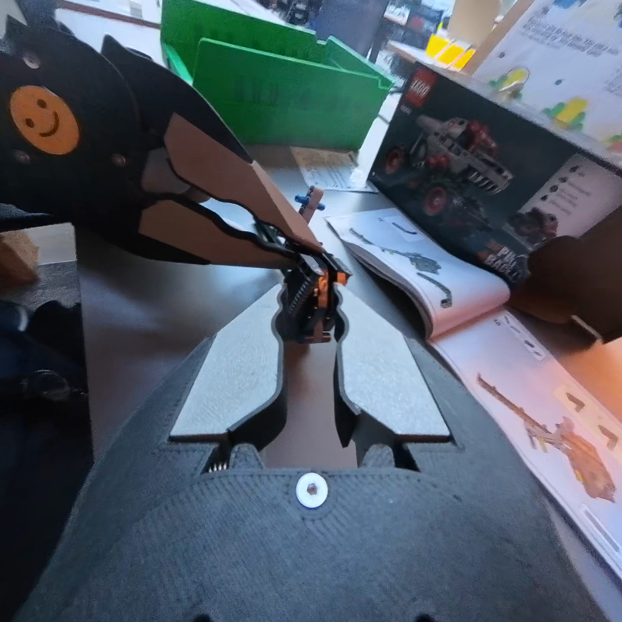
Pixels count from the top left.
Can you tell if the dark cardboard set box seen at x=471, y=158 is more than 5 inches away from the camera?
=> yes
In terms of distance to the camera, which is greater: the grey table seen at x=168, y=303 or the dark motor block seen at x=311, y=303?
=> the grey table
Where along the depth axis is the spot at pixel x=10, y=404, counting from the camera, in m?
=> ~0.169 metres
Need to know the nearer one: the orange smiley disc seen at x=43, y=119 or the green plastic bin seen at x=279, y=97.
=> the orange smiley disc
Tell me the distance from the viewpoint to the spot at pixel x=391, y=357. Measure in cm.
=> ~8.7 centimetres
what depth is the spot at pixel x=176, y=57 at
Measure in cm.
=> ~37.1 centimetres
